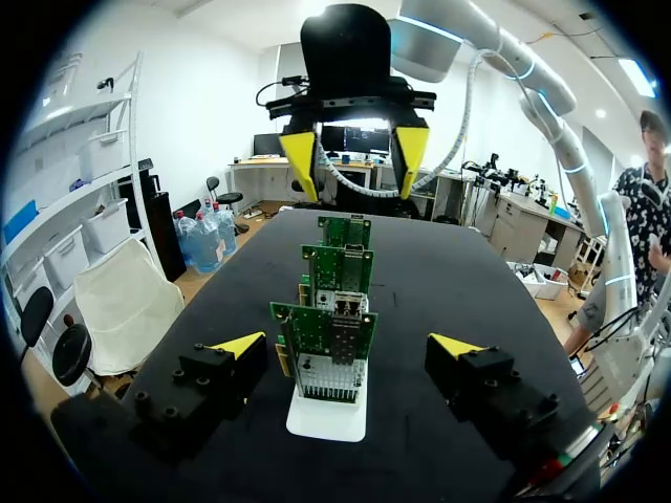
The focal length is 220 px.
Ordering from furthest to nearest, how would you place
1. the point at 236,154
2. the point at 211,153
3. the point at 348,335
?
1. the point at 236,154
2. the point at 211,153
3. the point at 348,335

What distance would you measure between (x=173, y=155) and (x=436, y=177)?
115.45 inches

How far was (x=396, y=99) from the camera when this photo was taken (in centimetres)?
14.2

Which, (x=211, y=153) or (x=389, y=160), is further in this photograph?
(x=389, y=160)

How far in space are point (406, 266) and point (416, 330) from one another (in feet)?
0.589

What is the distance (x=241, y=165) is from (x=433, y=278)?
270.2 cm

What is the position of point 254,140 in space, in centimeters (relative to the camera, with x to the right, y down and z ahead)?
(-137.3, -173.5, 278.8)

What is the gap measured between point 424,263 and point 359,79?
408 millimetres

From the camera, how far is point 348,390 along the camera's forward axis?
0.164m

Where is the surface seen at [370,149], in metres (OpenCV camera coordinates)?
(0.321, -1.375, 2.591)

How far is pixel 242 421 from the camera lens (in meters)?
0.166

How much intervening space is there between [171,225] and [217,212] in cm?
45.3

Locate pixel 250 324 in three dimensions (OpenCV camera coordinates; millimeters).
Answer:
(-141, 100, 293)

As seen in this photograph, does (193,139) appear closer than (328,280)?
No

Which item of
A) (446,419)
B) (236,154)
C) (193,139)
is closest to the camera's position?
(446,419)

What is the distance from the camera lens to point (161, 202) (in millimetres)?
1200

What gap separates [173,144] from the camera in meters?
1.431

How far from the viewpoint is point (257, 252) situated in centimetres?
47.4

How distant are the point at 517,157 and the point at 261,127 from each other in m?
3.826

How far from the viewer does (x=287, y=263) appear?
445 mm

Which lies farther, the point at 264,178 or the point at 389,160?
the point at 264,178

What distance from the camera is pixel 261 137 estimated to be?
276.7 cm

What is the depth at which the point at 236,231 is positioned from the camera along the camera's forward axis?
225.9cm
